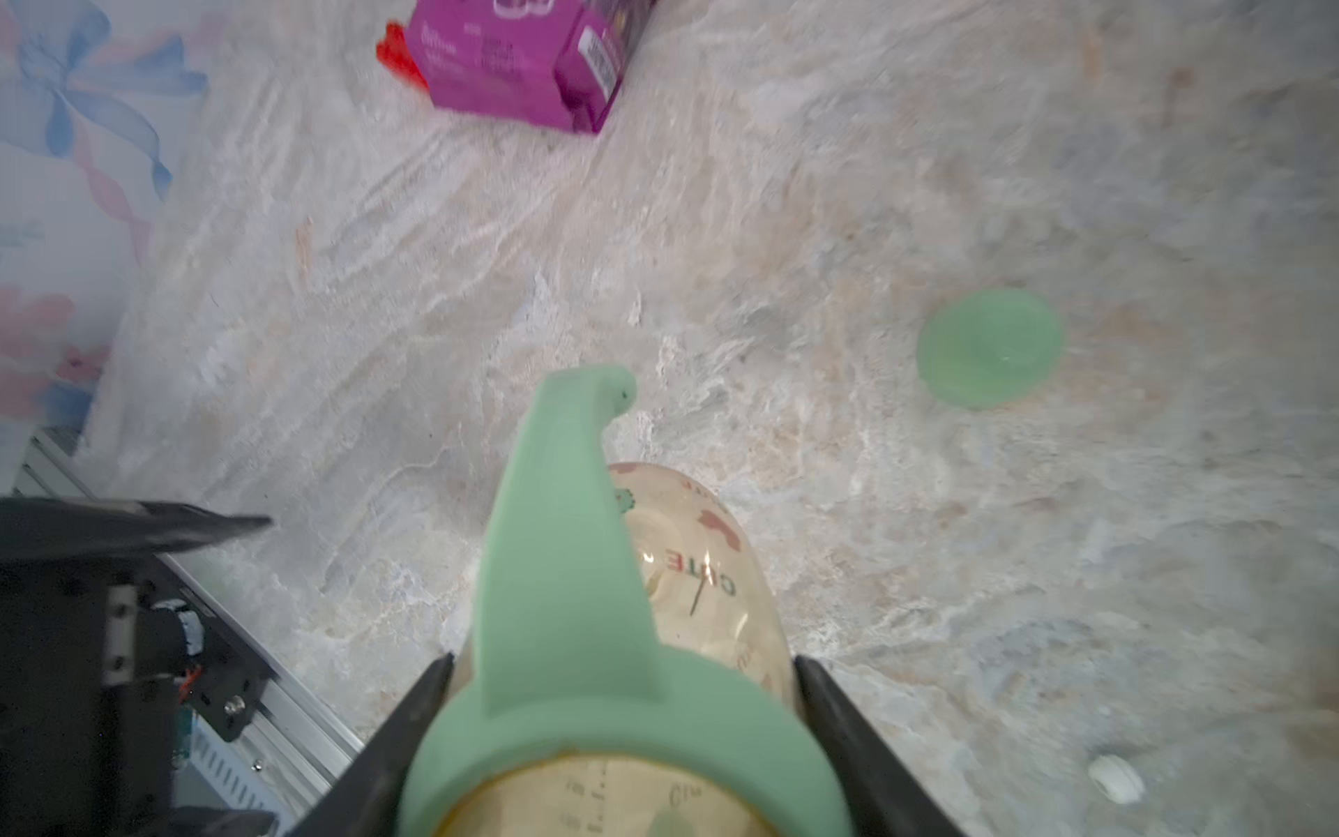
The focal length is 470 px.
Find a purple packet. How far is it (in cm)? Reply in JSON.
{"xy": [522, 65], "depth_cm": 28.6}
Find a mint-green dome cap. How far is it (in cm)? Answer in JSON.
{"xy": [989, 346], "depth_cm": 27.0}
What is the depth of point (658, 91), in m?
0.33
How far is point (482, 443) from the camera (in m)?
0.35
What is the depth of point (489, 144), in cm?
36.4
